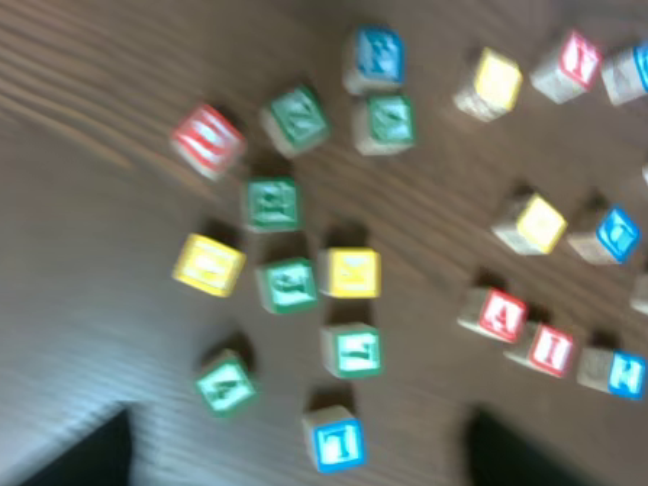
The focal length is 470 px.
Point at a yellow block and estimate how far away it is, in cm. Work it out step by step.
Position in the image: (541, 222)
Edges: (529, 241), (552, 207)
Size in the image = √((552 - 529)² + (241 - 207)²) = 41 px
Physical size ≈ 3.0 cm
Depth = focal length × physical size / size in the image = 470 × 3.0 / 41 = 34.4 cm
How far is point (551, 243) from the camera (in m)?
0.34
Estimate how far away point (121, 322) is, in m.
0.31
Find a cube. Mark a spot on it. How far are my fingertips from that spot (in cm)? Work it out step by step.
Where the fingertips would meet: at (293, 428), depth ≈ 9.5 cm
Cube: at (209, 142), depth ≈ 28.8 cm
Ahead = object depth - fingertip depth = 28.8 - 9.5 = 19.3 cm
Right of the fingertips ≈ -5.3 cm
Down from the fingertips ≈ -10.6 cm
Straight-line distance = √(ahead² + right² + down²) = √(19.3² + (-5.3)² + (-10.6)²) = 22.6 cm
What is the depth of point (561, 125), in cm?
37.4
